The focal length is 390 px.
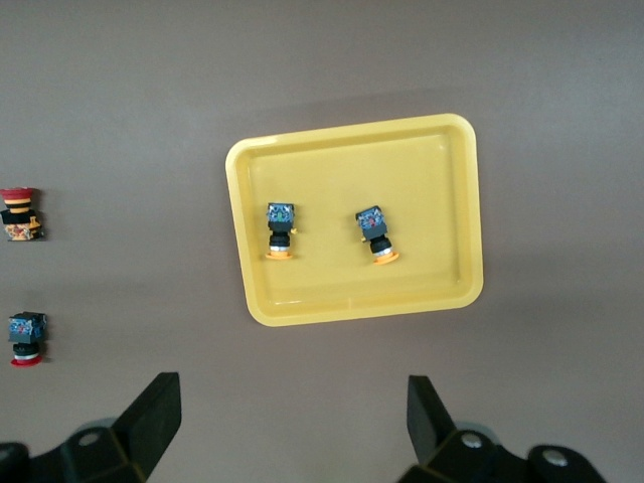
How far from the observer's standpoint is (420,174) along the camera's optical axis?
1.788 ft

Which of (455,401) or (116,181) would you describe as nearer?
(116,181)

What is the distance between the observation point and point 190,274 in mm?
581

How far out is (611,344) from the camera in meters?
0.57

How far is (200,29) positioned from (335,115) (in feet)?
0.70

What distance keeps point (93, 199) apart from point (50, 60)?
19.6 cm

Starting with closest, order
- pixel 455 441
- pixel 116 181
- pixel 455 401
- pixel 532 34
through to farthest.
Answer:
pixel 455 441, pixel 532 34, pixel 116 181, pixel 455 401

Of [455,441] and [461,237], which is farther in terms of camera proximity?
[461,237]

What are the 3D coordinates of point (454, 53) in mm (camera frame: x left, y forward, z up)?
(-173, 516, 253)

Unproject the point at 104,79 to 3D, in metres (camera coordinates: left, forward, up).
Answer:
(0.307, 0.538, 0.227)

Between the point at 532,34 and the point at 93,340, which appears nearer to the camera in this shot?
the point at 532,34

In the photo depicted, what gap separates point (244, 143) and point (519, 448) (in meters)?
0.62

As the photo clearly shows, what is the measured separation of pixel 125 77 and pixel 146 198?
0.552 feet

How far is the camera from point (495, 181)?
0.54 meters

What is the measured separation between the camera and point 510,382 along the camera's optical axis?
59.1 centimetres

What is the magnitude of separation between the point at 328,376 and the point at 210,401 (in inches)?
7.59

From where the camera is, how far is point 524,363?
23.05 inches

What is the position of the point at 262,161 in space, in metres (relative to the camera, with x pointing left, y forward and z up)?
(0.088, 0.549, 0.115)

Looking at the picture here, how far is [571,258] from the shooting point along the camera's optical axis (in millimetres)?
556

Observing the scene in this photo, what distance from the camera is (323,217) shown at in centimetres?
56.0

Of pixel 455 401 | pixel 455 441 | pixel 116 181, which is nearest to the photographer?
pixel 455 441

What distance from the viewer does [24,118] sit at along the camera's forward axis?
55.0cm

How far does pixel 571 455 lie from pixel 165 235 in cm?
56.4
